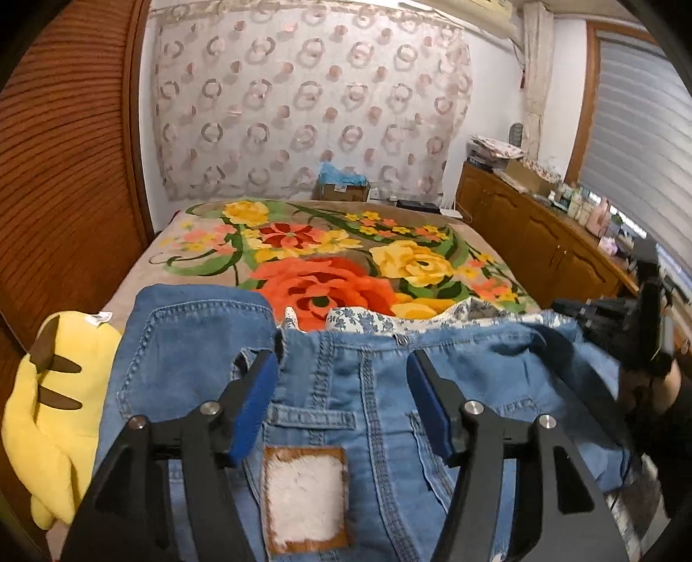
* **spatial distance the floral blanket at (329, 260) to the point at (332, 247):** 3.5 inches
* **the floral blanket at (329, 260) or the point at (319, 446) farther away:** the floral blanket at (329, 260)
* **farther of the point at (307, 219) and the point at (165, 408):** the point at (307, 219)
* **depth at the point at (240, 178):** 65.1 inches
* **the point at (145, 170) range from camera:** 55.4 inches
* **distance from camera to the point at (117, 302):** 20.5 inches
